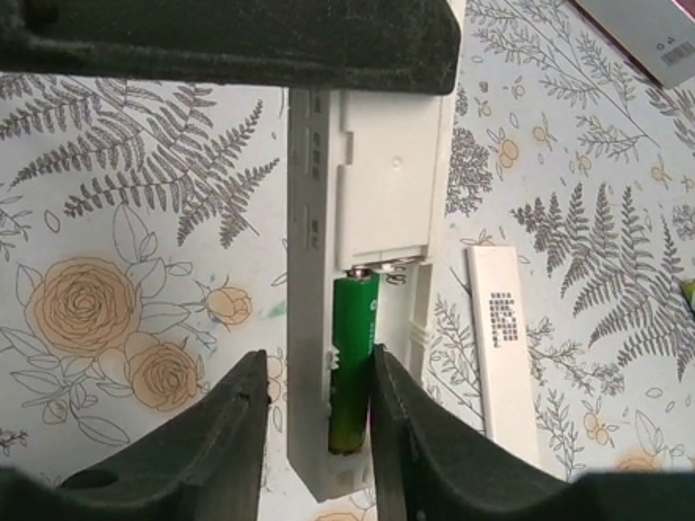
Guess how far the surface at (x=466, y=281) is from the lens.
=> In this image, the depth of the surface at (x=466, y=281) is roughly 30.8 centimetres.
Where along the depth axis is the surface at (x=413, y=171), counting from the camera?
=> As far as I can tell, the surface at (x=413, y=171) is 12.4 centimetres from the camera.
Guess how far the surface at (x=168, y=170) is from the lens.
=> The depth of the surface at (x=168, y=170) is 26.0 centimetres.
